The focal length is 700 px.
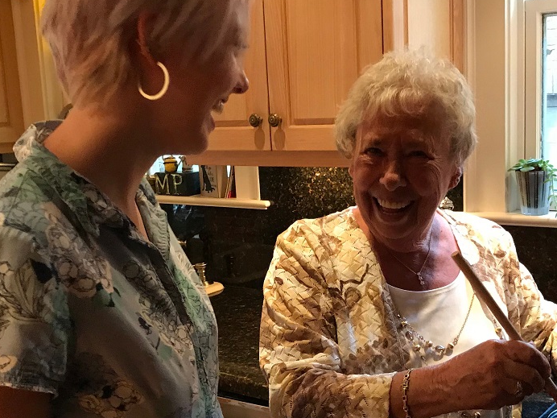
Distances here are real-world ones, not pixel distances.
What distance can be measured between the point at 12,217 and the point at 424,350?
0.73 meters

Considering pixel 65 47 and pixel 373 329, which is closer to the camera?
pixel 65 47

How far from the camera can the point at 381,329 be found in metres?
1.16

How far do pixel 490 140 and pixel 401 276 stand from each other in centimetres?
94

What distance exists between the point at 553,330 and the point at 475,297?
7.2 inches

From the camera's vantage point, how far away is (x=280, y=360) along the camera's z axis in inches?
43.4

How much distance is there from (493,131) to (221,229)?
106cm

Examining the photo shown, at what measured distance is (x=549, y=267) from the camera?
1.88 meters

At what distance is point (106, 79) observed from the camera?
81 cm

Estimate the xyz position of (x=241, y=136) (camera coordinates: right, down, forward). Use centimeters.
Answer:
(-11, -21, 207)

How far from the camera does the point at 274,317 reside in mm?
1142

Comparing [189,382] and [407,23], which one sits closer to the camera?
[189,382]

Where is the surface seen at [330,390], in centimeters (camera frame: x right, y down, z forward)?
(8, 27, 104)

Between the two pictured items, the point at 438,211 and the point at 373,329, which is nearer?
the point at 373,329

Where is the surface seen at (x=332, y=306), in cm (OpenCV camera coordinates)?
(9, 16, 117)

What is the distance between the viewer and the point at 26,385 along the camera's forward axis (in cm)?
69

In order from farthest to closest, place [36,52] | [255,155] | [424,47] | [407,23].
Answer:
1. [36,52]
2. [255,155]
3. [407,23]
4. [424,47]

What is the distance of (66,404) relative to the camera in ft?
2.54

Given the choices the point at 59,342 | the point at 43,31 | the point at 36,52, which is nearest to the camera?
the point at 59,342

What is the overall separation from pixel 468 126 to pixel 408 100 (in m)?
0.15

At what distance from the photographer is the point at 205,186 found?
8.60 ft

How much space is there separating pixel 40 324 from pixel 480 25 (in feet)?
5.37

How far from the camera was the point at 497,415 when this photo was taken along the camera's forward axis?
1.22m
